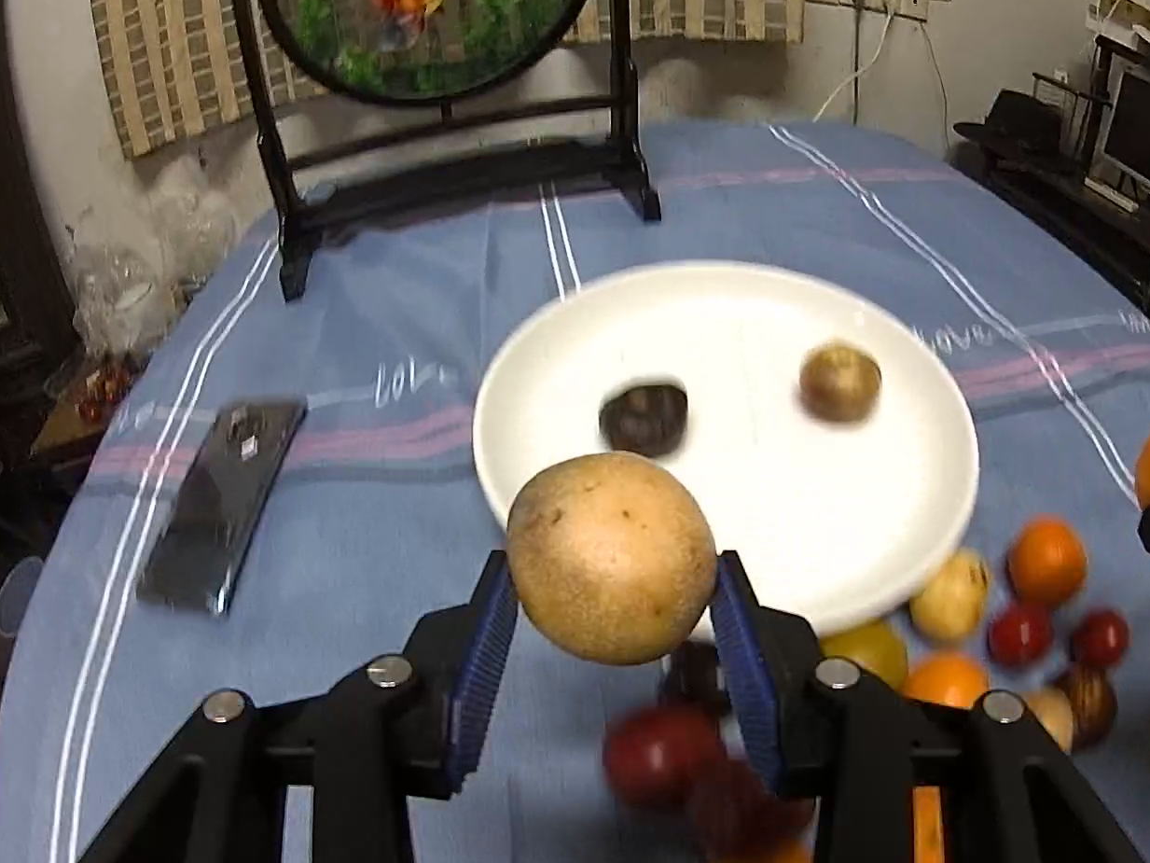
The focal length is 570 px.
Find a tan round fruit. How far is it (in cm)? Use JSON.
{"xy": [608, 539], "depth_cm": 10.2}
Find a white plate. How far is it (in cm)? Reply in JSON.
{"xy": [841, 518], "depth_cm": 25.4}
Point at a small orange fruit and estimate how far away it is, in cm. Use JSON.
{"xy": [1048, 560], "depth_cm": 19.5}
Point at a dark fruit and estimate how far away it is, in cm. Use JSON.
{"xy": [655, 754], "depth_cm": 15.7}
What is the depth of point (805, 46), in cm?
100.7
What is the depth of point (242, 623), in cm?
22.6
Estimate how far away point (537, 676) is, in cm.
21.0
